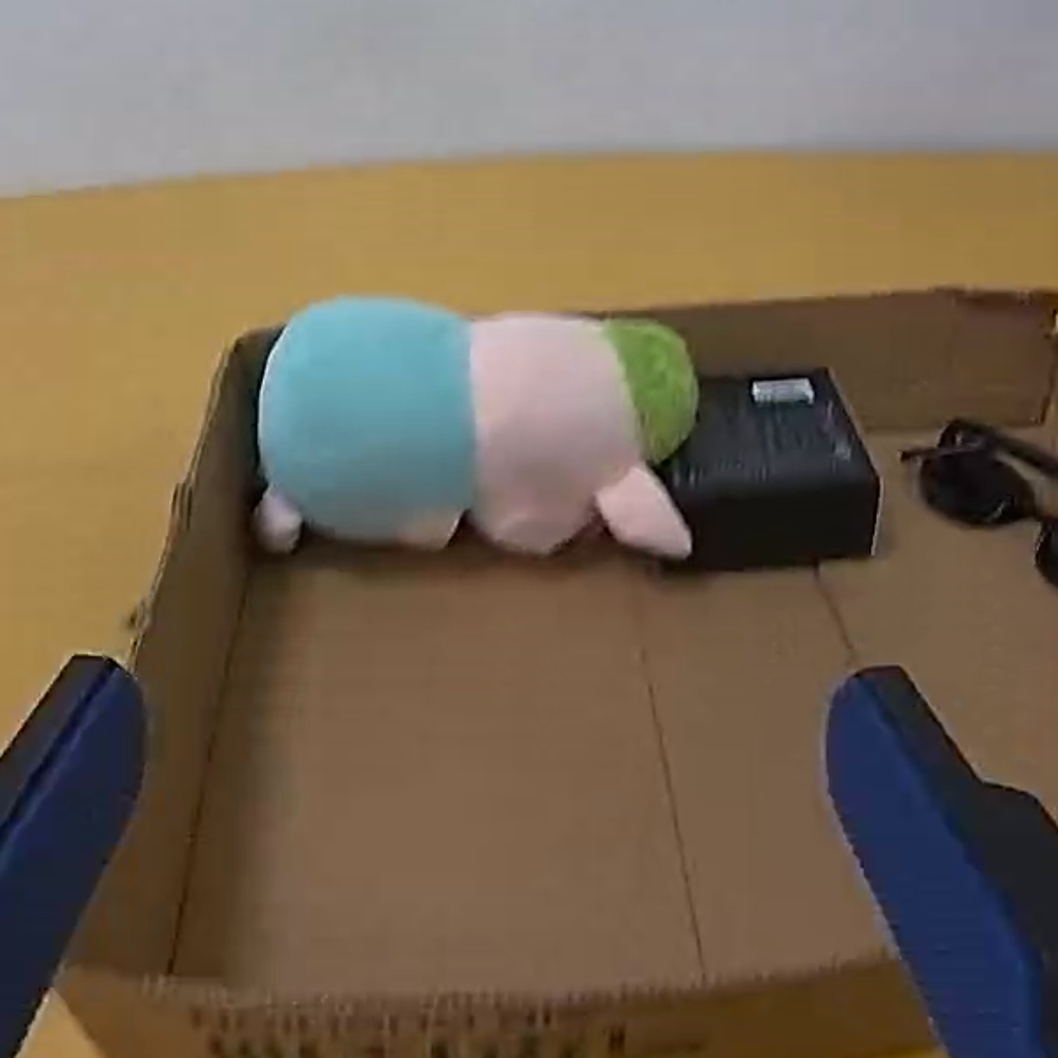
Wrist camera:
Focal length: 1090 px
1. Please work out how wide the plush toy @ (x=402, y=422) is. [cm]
About 8.5cm.
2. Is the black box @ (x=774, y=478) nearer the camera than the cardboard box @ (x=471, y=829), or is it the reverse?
The cardboard box.
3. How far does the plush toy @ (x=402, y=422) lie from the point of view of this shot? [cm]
About 43.0cm.
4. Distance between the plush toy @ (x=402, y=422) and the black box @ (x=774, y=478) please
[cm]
About 15.8cm.
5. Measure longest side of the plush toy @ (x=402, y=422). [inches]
About 7.0in.
